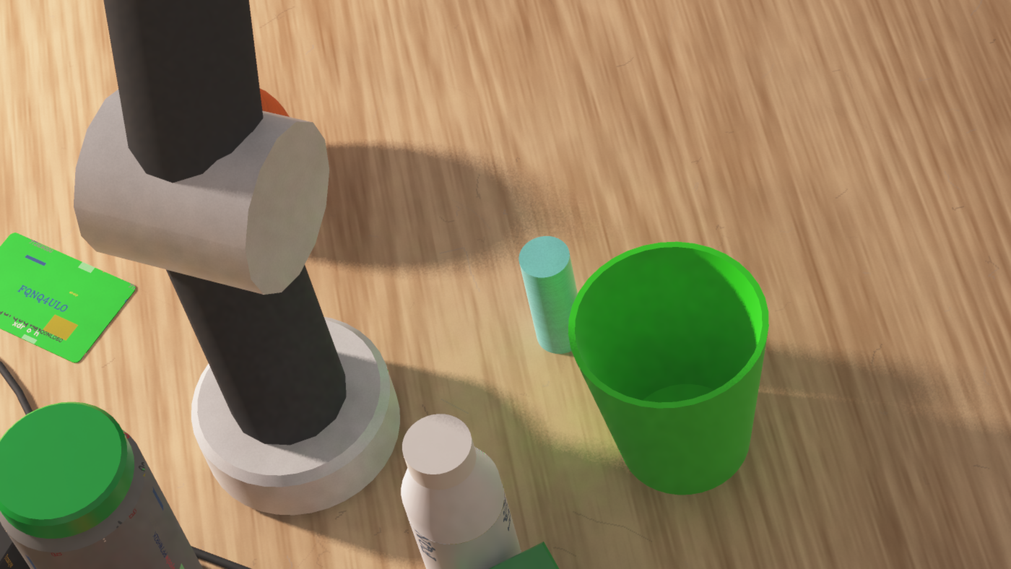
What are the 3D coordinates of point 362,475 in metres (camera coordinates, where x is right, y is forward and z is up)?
(-0.069, 1.073, -0.092)

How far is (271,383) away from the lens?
1021 mm

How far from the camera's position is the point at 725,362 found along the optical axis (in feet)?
3.49

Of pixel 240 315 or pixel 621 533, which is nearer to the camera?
pixel 240 315

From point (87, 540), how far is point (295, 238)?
155 mm

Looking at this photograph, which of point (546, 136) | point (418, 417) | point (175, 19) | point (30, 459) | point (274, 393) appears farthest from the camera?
point (546, 136)

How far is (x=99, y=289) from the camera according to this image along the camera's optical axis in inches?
46.37

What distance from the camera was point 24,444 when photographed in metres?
0.95

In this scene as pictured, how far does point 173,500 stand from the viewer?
3.596 feet

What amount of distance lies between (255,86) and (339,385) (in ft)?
0.66

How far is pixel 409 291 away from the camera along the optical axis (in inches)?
45.25

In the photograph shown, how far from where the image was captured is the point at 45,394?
3.754 ft

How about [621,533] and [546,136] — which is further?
[546,136]

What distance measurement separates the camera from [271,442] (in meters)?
1.06

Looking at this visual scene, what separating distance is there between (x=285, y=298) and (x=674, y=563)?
0.22 m

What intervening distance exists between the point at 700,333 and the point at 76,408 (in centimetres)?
29.5

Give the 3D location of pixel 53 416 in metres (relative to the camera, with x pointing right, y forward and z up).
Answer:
(-0.194, 0.960, -0.057)
